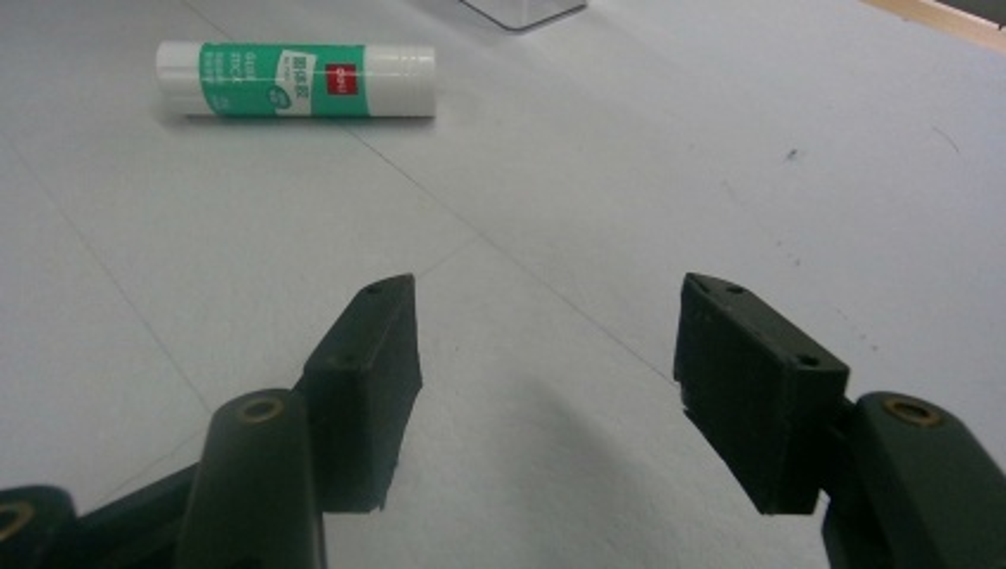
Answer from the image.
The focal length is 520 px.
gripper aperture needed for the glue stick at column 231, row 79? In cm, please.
I'd estimate 2cm.
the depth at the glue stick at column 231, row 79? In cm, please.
Its depth is about 18cm.
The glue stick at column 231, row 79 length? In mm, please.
It comes to about 95mm.
